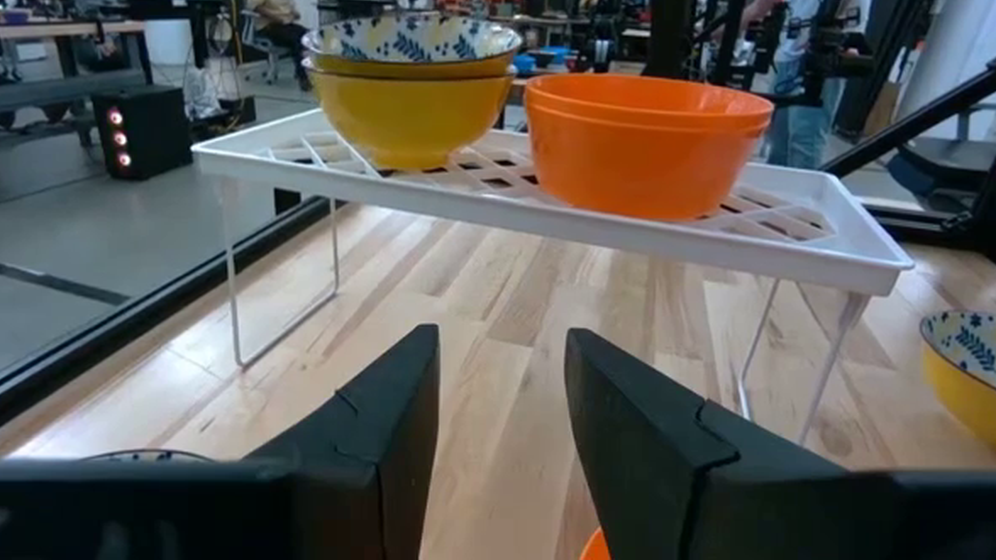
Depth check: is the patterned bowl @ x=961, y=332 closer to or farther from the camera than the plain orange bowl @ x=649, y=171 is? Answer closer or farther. farther
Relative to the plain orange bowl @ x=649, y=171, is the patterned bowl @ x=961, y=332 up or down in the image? down
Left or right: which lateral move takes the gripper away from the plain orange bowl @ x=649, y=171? left
